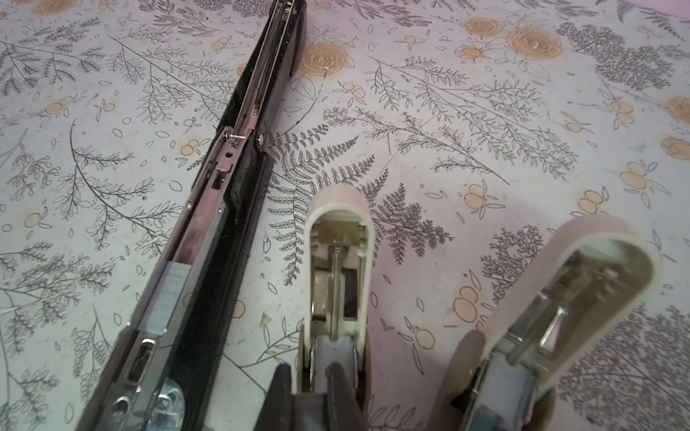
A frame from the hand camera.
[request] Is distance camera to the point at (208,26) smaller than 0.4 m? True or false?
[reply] true
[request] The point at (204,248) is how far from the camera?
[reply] 12.5 cm
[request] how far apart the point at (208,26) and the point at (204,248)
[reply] 22.4 cm
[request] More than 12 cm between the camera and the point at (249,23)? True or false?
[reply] true
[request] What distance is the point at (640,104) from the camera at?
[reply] 22.9 cm
